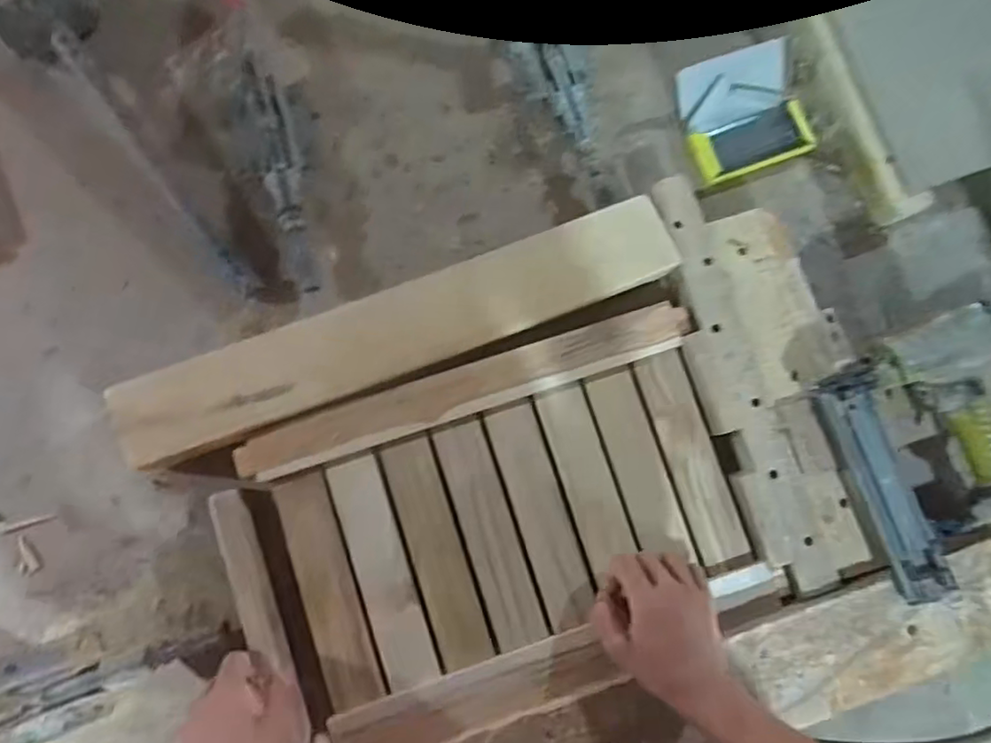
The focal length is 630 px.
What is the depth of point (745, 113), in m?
0.635
